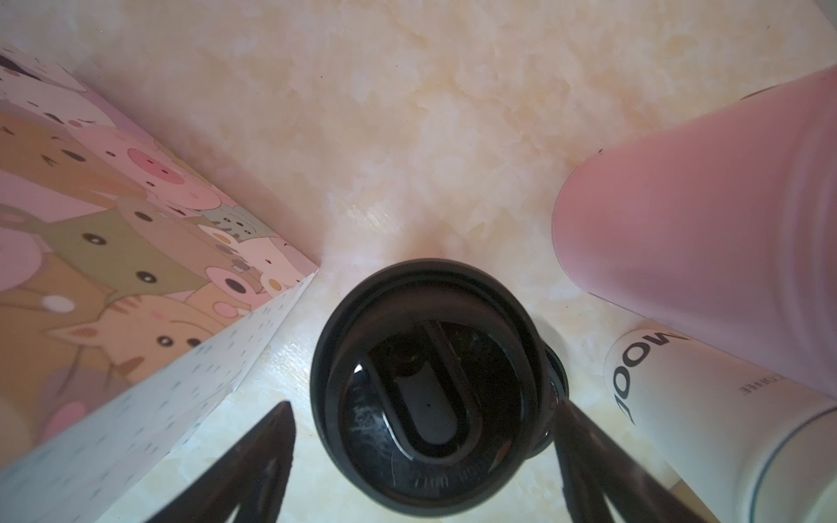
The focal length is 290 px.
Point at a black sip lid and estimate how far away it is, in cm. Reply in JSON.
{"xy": [434, 391], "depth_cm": 9.4}
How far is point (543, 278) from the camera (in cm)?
22.0
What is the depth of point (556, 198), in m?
0.215
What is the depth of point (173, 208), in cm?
14.9
